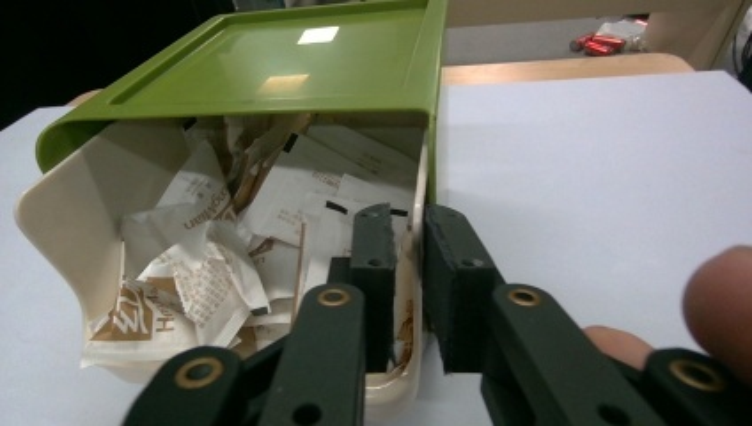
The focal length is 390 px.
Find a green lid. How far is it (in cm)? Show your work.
Location: (343, 57)
Edge pixels: (90, 99), (441, 50)
Apparent span = √((441 - 90)² + (99 - 50)²) = 354 px
True span ≈ 14.0 cm
Distance = focal length · true span / apparent span = 390 · 14.0 / 354 = 15.4 cm
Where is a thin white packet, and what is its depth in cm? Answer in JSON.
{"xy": [144, 332], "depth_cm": 14.3}
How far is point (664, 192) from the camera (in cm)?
25.2
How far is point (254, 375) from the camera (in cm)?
6.4
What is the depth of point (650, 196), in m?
0.251
